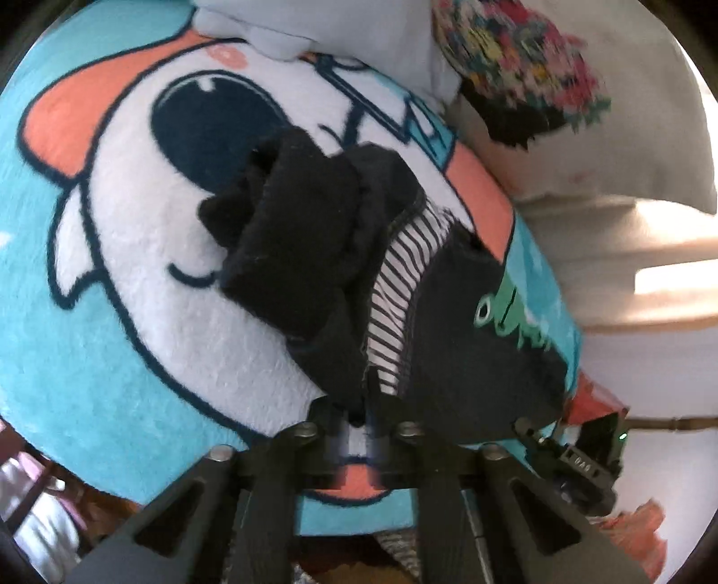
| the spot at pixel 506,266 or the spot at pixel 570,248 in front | the spot at pixel 506,266 |
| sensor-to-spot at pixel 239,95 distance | 12.9 centimetres |
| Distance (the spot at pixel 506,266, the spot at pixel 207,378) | 31.3 centimetres |
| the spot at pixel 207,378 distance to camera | 11.7 centimetres |
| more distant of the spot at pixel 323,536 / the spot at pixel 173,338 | the spot at pixel 323,536 |
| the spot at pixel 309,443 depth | 7.4 centimetres |
